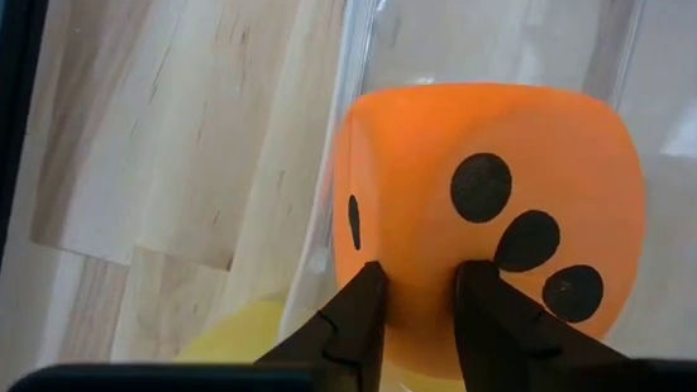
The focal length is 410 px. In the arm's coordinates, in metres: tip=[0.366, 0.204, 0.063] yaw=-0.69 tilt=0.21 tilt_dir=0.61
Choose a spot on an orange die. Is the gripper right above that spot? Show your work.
Orange die: pixel (487, 208)
Spot straight below the gripper: (415, 276)
Error right in the picture ≈ 0.015 m
Error up in the picture ≈ 0.021 m
Picture right, in the arm's axes = (cos(yaw), sin(yaw)) = (cos(-0.69), sin(-0.69)) = (0.771, -0.637)
Picture up, in the arm's axes = (-sin(yaw), cos(yaw)) = (0.637, 0.771)
Move = error right · picture right + error up · picture up = 0.015 · (0.771, -0.637) + 0.021 · (0.637, 0.771) = (0.025, 0.007) m
New position = tip + move = (0.366, 0.204) + (0.025, 0.007) = (0.391, 0.211) m
Length of the move = √(0.025² + 0.007²) = 0.026 m
Lined up (within 0.02 m)? 0.026 ≥ 0.02, so no
